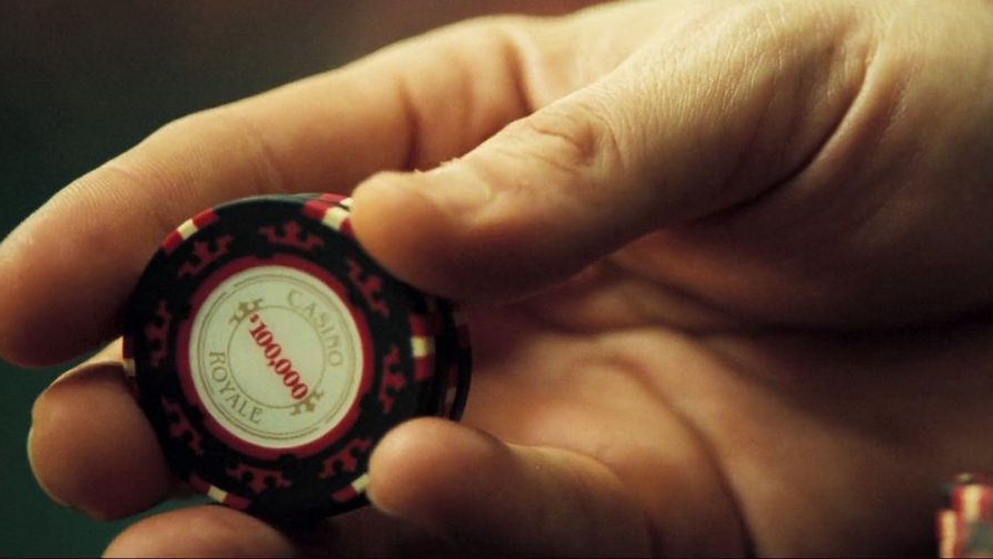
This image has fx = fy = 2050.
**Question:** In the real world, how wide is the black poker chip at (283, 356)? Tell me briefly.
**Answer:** Around 39 mm, I'd say.

